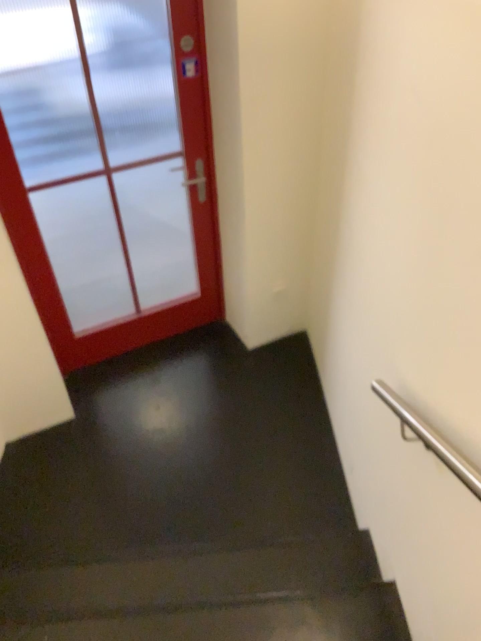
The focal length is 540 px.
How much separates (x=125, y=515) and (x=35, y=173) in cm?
157

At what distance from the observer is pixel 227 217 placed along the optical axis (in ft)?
9.07

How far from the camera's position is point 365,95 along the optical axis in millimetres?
1712

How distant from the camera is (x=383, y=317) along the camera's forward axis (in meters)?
1.72

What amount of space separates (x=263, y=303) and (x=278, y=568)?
55.2 inches

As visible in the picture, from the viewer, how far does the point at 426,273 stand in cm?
133

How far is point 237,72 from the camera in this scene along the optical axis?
2139 mm

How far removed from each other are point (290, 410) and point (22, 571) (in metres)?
1.43

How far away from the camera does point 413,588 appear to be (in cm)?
163

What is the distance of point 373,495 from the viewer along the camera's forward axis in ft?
6.60

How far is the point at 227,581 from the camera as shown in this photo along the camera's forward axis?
1.96 m

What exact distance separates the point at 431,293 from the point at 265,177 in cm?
137

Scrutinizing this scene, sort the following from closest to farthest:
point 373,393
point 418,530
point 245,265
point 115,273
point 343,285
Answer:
point 418,530 → point 373,393 → point 343,285 → point 245,265 → point 115,273

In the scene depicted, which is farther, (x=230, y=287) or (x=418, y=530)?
(x=230, y=287)

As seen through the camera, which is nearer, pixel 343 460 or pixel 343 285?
pixel 343 285

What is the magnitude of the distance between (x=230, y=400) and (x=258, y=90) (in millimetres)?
1554

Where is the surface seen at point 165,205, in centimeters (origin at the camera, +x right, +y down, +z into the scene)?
(-47, -71, 337)

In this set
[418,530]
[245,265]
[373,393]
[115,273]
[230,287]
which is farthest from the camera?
[115,273]

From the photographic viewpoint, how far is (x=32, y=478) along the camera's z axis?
2598mm

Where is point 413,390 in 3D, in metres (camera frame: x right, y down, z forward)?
(0.47, 0.20, 1.49)

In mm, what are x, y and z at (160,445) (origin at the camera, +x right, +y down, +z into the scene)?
(-407, 637, 2715)

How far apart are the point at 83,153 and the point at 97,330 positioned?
3.28 feet

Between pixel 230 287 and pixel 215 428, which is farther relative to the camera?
pixel 230 287
